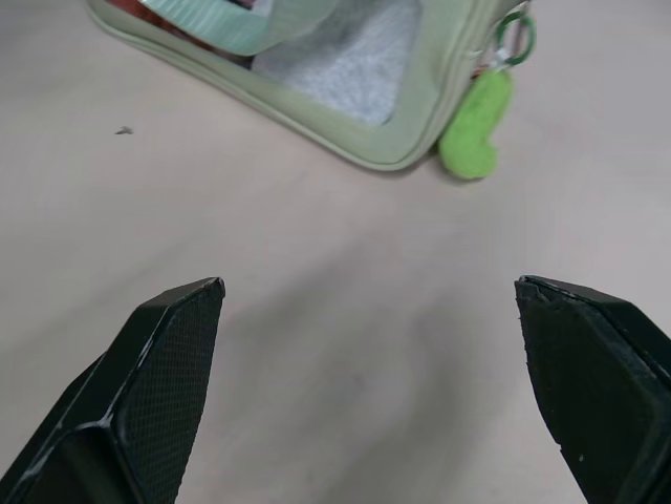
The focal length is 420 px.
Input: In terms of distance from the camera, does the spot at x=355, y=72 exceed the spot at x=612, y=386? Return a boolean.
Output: true
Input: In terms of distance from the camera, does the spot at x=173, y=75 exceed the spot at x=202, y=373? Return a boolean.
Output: true
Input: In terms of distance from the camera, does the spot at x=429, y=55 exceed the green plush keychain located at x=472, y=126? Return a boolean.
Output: false
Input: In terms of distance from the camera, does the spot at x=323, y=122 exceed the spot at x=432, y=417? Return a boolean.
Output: true
